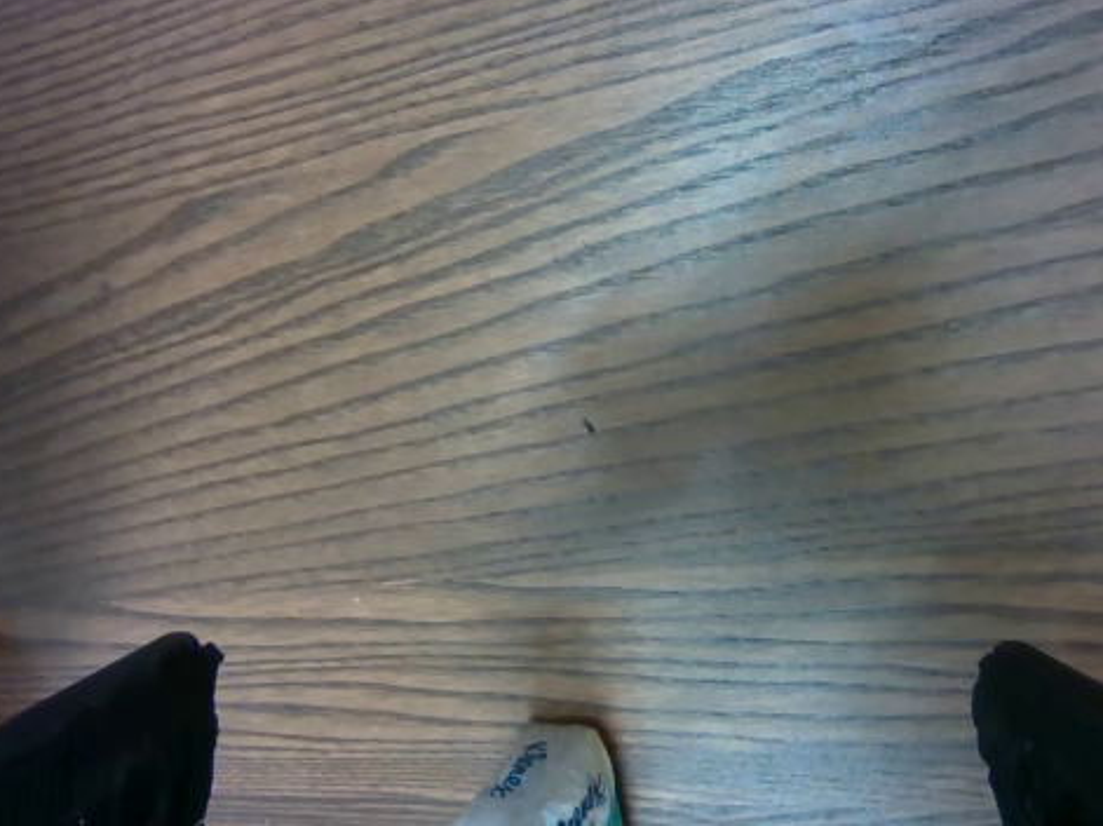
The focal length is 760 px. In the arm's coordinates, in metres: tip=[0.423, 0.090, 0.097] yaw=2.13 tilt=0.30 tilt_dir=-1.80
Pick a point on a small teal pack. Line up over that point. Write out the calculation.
Small teal pack: at (552, 789)
Where the gripper would land: (705, 454)
Error right in the image ~ -0.033 m
Error up in the image ~ -0.082 m
Image right, in the arm's axes = (cos(yaw), sin(yaw)) = (cos(2.13), sin(2.13)) = (-0.531, 0.848)
Image up, in the arm's axes = (-sin(yaw), cos(yaw)) = (-0.848, -0.531)
Move = error right * image right + error up * image up = -0.033 * (-0.531, 0.848) + (-0.082) * (-0.848, -0.531) = (0.087, 0.016) m
New position = tip + move = (0.423, 0.090) + (0.087, 0.016) = (0.510, 0.106) m
Distance to move = sqrt(0.087**2 + 0.016**2) = 0.088 m
Lined up before moving (within 0.02 m)? 0.088 >= 0.02, so no
